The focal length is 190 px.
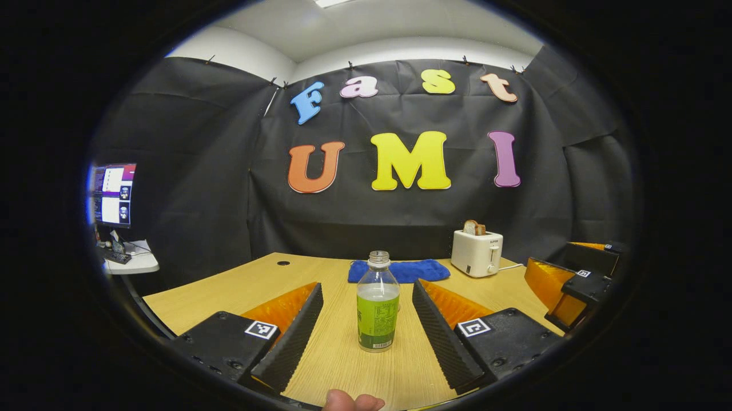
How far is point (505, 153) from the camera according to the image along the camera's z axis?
2.034 ft

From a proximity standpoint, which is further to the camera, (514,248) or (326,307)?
(514,248)

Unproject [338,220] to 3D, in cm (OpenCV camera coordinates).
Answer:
(-11.2, 4.5, 75.7)

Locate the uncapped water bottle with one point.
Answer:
(377, 302)

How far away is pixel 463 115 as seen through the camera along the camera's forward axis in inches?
26.52

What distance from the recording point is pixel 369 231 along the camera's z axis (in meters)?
0.74

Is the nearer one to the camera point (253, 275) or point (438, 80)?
point (253, 275)

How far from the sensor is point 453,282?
0.45m

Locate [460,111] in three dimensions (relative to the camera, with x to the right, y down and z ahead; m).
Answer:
(0.462, -0.547, 0.676)

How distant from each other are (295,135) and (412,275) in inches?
35.79

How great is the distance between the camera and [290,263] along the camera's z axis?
2.106 ft

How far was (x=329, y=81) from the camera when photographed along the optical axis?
0.85m

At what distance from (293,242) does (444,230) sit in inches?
26.34

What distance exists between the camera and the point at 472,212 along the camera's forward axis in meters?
0.66

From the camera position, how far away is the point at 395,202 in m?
0.72

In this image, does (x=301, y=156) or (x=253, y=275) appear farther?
(x=301, y=156)

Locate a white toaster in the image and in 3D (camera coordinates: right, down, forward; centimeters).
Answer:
[477,253], at (33.3, 14.5, 45.9)

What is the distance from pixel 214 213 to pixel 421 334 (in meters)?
0.93

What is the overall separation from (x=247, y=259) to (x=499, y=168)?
1.33 meters

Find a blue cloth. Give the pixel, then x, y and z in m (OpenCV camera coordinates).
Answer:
[400,270], at (0.106, 0.206, 0.520)

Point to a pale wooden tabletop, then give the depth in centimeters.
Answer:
(240, 288), 36.3 centimeters
